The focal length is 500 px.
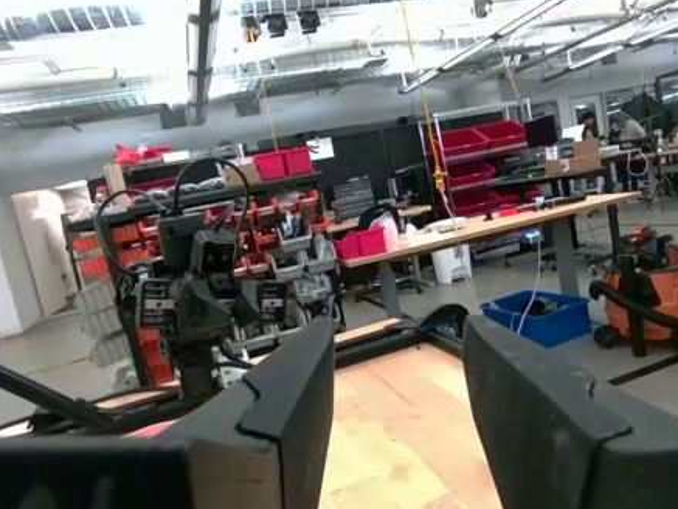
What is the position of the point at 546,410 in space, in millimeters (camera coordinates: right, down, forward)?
(29, 22, 69)

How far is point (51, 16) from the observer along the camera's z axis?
3.336 m

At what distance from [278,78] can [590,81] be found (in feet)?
10.697

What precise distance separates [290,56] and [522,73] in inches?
95.86

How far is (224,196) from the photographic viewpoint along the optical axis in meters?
2.151

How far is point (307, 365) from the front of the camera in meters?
0.078

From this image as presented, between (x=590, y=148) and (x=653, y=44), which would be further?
(x=653, y=44)

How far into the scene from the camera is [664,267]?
2.250 meters

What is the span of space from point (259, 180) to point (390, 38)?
3.135 m

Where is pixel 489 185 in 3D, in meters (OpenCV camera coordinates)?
(1.071, -0.490, 3.532)

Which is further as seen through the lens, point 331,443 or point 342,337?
point 342,337

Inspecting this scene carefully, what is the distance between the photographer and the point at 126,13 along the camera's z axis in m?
3.408

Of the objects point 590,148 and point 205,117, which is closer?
point 590,148

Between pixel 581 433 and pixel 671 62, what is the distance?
261.08 inches

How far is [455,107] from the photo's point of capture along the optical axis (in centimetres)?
515.1

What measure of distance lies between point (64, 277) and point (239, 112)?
242.3cm

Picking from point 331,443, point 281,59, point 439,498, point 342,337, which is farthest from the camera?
point 281,59

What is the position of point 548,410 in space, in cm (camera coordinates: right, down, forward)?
(2.9, 2.1, 6.8)

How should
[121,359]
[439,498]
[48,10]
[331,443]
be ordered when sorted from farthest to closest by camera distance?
[48,10], [121,359], [331,443], [439,498]

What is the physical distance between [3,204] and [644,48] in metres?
6.717

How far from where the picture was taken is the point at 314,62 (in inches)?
185.16

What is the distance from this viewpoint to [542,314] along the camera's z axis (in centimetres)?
278.8

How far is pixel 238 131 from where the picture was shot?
5.028 metres
